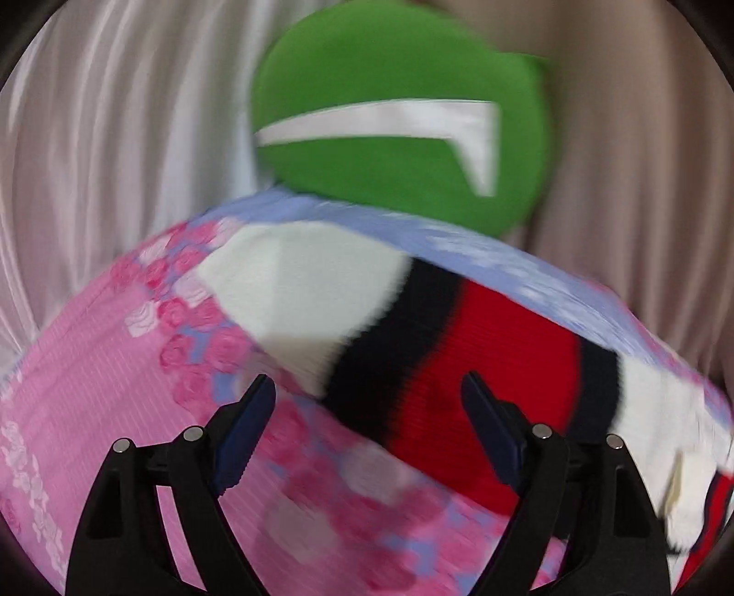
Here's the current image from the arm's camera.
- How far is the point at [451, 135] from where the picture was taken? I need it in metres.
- 0.22 m.
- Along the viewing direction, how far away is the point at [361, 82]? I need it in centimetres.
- 21 cm.
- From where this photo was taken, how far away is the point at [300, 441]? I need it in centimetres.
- 14 cm.
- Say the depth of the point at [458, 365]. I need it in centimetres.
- 16 cm.
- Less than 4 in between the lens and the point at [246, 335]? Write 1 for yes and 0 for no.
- 0
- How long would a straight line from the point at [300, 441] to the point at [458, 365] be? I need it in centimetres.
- 10 cm.
